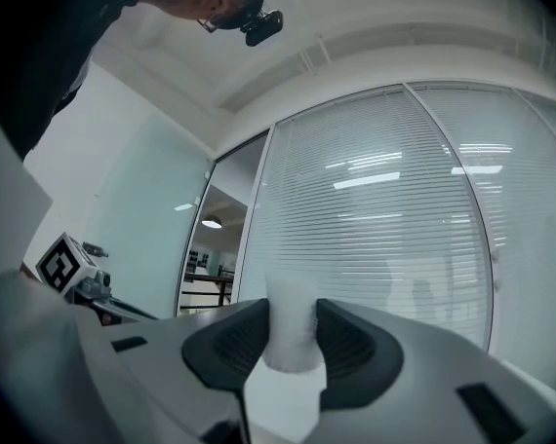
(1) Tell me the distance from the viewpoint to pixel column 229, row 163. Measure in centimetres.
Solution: 237.6 cm.
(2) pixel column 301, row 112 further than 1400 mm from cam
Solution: No.
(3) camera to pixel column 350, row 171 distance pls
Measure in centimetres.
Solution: 62.4 cm.
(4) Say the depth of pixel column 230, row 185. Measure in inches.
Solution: 95.3 in.
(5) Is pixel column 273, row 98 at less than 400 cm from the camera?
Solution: Yes.
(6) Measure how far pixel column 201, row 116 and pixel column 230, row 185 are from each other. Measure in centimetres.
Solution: 116.0 cm.
